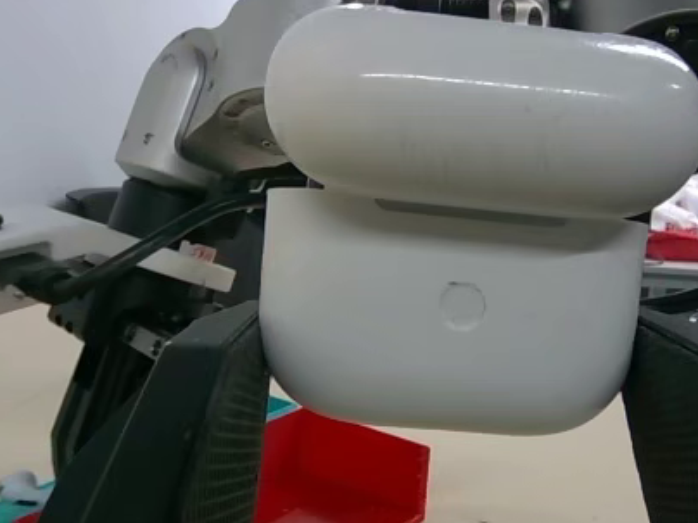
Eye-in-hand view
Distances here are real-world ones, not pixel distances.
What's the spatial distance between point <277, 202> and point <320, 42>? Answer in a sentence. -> It's about 0.9 inches.
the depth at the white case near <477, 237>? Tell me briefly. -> About 3.4 inches from the camera.
